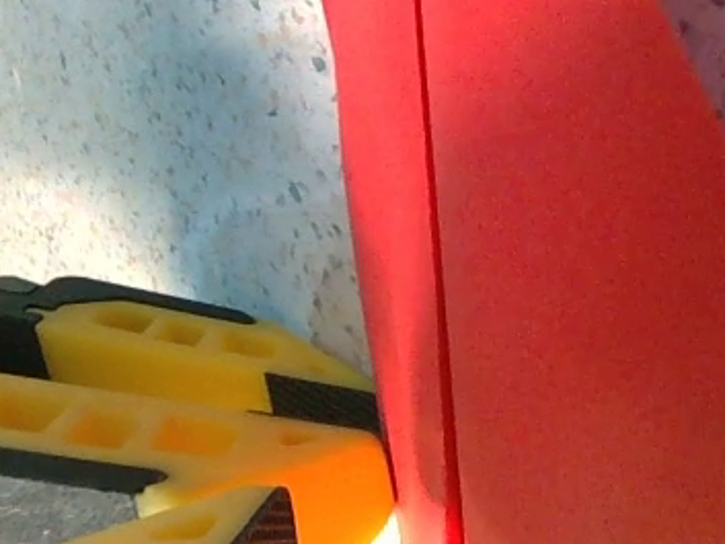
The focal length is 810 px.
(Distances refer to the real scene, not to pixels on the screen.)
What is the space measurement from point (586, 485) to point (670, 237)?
28 mm

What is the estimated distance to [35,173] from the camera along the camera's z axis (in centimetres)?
30.8

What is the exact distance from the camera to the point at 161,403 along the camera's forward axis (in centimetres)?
12.5

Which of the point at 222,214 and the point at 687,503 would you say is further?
the point at 222,214

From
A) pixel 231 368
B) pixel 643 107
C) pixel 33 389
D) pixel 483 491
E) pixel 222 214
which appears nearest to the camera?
pixel 643 107

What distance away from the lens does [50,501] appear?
0.10 m

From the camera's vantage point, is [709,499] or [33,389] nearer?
[709,499]

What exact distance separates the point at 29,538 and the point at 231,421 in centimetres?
3.0

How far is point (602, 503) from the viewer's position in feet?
0.26

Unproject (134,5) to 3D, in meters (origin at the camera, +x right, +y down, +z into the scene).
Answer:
(-0.056, -0.066, 0.203)

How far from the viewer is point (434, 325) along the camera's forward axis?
106mm

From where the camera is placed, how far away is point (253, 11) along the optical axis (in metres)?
0.16

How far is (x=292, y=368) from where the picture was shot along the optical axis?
0.15 metres

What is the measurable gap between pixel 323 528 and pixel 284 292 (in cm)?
6.1

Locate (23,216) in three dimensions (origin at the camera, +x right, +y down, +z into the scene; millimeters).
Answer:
(-133, -22, 337)

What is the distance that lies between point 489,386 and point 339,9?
0.06 metres

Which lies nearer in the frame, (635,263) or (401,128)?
(635,263)

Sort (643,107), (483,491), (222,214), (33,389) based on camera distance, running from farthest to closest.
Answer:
(222,214), (33,389), (483,491), (643,107)

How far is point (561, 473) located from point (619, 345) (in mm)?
16

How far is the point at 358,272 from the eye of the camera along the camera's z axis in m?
0.13

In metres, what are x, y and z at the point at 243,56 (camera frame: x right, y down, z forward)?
(-0.023, -0.043, 0.163)

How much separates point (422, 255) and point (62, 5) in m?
0.19

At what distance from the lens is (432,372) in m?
0.11
